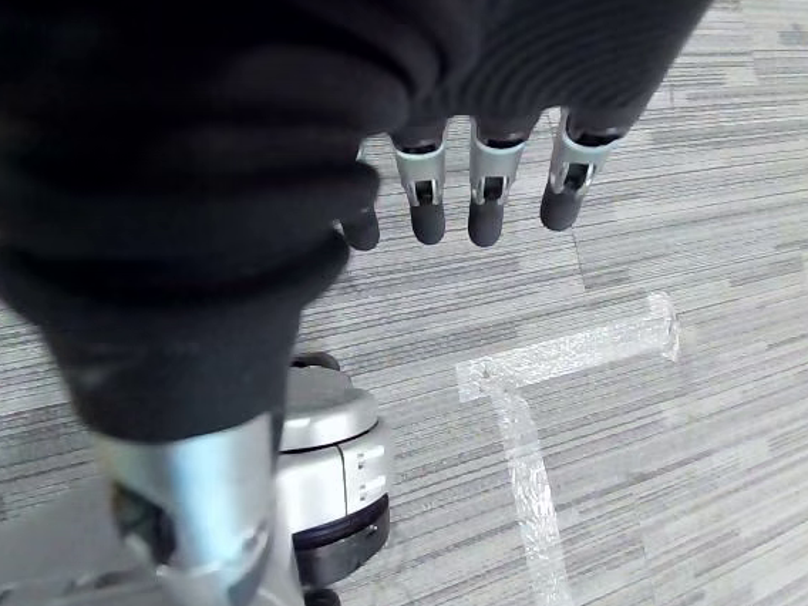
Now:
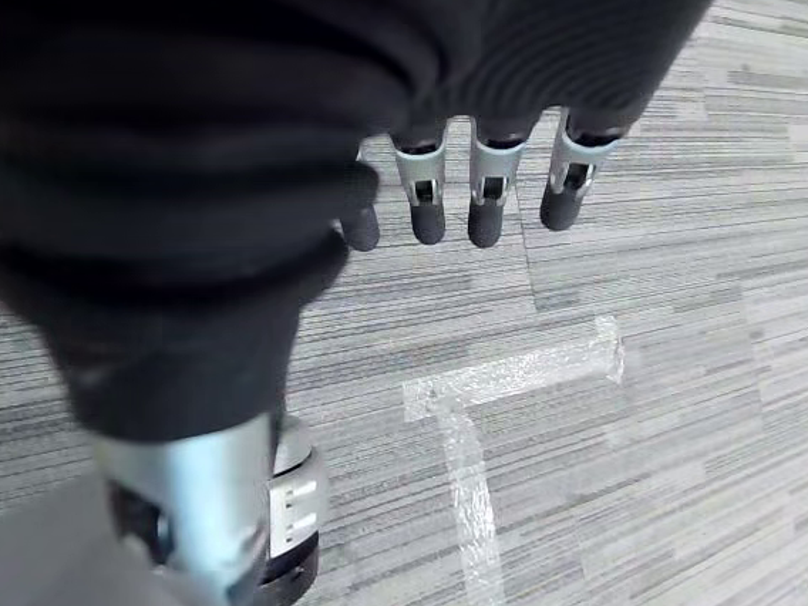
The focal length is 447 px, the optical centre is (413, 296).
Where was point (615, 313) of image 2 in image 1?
[667, 289]
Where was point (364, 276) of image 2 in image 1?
[414, 263]
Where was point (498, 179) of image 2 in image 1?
on the gripper
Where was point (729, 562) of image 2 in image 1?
[798, 541]
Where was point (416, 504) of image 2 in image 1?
[474, 481]
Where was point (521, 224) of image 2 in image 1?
hidden
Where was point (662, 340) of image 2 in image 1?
[719, 315]
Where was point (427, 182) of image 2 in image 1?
on the gripper
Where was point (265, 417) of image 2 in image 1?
on the gripper
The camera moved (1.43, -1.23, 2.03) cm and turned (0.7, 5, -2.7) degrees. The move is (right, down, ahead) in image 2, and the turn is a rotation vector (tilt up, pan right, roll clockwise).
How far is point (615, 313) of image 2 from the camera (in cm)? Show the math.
Match in image 1: (667, 289)
Lens distortion: small
With the camera's turn undone = (667, 289) rotated by (-0.7, -5, 2.7) degrees = (618, 305)
Disparity in y = 305 - 313 = -8 px, too small to triangulate
Depth by eye: about 75.5 cm
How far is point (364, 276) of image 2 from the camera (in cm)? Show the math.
Match in image 1: (414, 263)
Lens distortion: small
With the camera's turn undone = (414, 263) rotated by (-0.7, -5, 2.7) degrees = (376, 268)
Disparity in x = 376 - 364 = 12 px
Pixels from centre = 376 - 413 = -37 px
Depth = (focal length * move right - pixels from centre * move ahead) / disparity = (447 * 1.43 - (-37) * 2.03) / 12 = (639.21 - (-75.11)) / 12 = 714.32 / 12 = 59.5 cm
